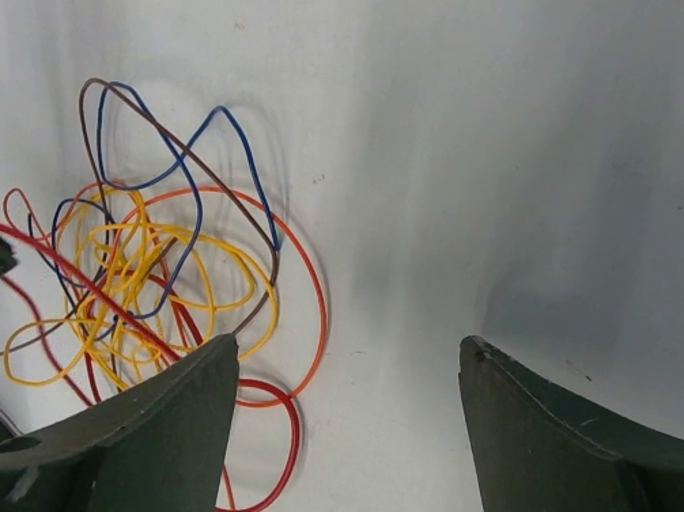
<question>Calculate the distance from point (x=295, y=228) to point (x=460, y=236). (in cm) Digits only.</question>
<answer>6.8</answer>
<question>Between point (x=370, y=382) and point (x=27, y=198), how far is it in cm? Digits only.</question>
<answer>29.7</answer>
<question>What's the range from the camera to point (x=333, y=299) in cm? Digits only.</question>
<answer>19.3</answer>
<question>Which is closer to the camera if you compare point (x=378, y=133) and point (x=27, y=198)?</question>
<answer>point (x=378, y=133)</answer>
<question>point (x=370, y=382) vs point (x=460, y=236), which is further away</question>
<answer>point (x=370, y=382)</answer>
